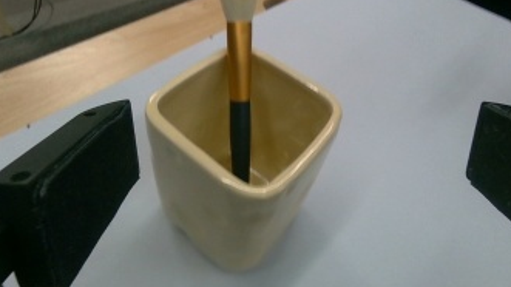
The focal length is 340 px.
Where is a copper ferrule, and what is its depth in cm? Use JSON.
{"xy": [238, 28], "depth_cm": 19.0}
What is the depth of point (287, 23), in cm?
43.0
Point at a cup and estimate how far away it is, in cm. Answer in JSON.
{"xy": [233, 215], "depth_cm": 15.5}
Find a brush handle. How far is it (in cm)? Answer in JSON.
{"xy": [241, 107], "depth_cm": 20.0}
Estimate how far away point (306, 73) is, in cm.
37.0
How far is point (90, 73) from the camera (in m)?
0.350
